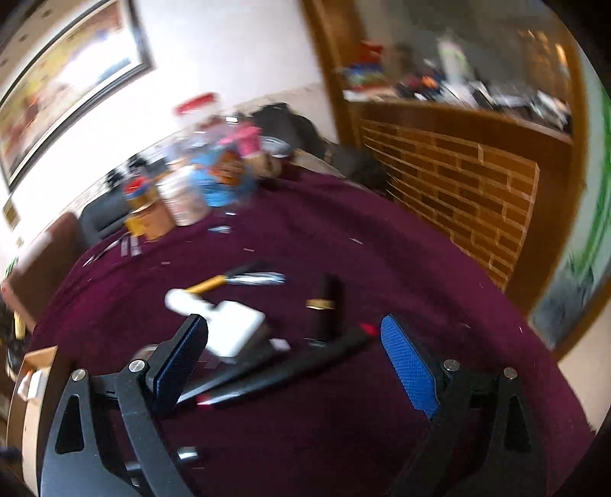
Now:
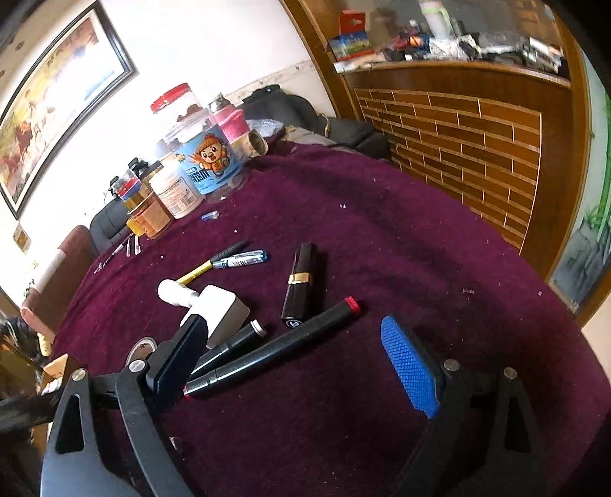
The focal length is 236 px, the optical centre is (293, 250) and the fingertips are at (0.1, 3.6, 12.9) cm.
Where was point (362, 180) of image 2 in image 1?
[376, 219]
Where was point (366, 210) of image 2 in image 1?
[378, 247]
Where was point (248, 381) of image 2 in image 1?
[269, 394]
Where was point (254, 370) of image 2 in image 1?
[276, 384]
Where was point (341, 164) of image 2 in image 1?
[356, 200]
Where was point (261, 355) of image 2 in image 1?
[283, 371]
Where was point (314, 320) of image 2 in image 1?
[334, 343]
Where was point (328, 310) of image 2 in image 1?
[346, 335]
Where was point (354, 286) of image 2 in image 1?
[368, 315]
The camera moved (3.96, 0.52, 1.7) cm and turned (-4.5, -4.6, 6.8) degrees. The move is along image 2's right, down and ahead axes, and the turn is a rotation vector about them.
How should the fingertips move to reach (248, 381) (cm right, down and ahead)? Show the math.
Same point in image 1: (269, 394)
Lens distortion: too large to triangulate
Depth by eye ≈ 14.9 cm
Right of the camera ≈ -3.2 cm
Down from the camera ≈ 9.4 cm
From the fingertips = (right, down, depth) − fingertips = (-3.2, 9.4, 14.9) − (0.1, 3.6, 12.9) = (-3.3, 5.8, 2.0) cm
Between the fingers? no
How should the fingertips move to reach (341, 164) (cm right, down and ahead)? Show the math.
Same point in image 1: (356, 200)
Lens distortion: small
Without the rotation = (356, 200) rotated by (4.5, 4.6, -6.8) degrees = (370, 170)
Shift in x = 370 − 341 = 29 px
Pixels from centre = 370 − 293 = 77 px
Depth = (focal length × move right − pixels from centre × move ahead) / shift = (236 × 3.96 − 77 × 1.7) / 29 = (934.56 − 130.9) / 29 = 803.66 / 29 = 27.7 cm
Right of the camera ≈ 6.1 cm
Down from the camera ≈ -10.8 cm
From the fingertips = (right, down, depth) − fingertips = (6.1, -10.8, 27.7) − (0.1, 3.6, 12.9) = (6.0, -14.4, 14.8) cm
Between the fingers? no
